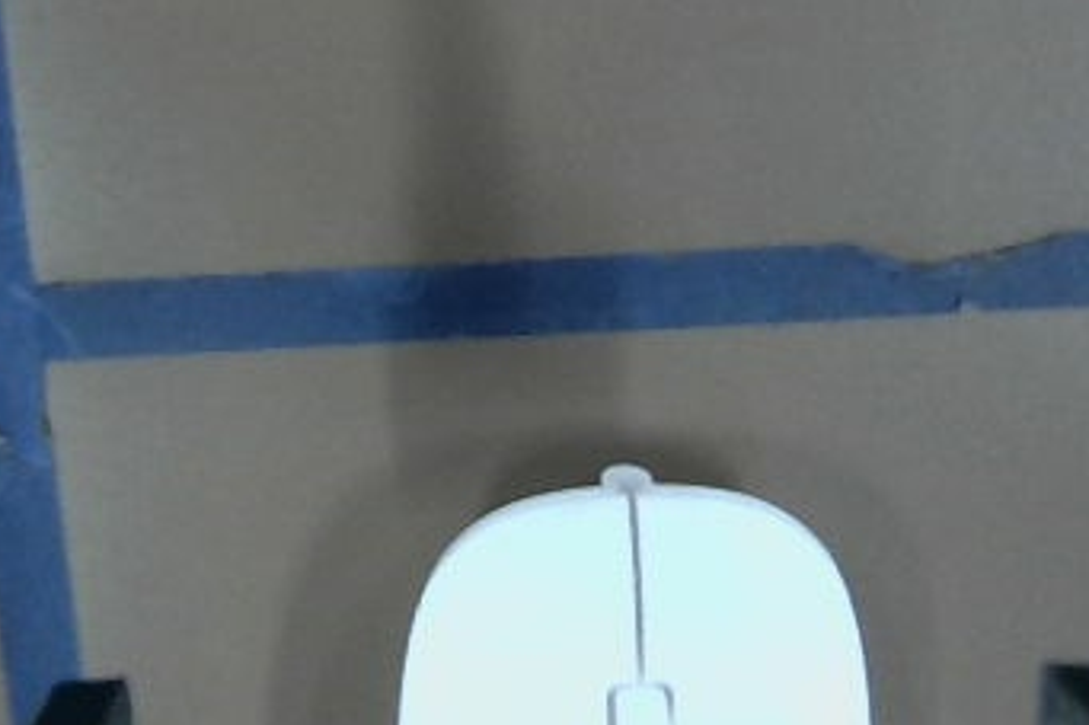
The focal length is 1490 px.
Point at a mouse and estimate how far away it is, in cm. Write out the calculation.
Location: (633, 713)
Endpoints: (400, 699), (867, 699)
Size in pixels = 867 - 400 = 467 px
Physical size ≈ 5.5 cm
Distance = focal length × physical size / size in pixels = 1490 × 5.5 / 467 = 17.5 cm
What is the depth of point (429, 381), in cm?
18.0
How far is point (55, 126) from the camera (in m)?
0.168
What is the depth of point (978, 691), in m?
0.197
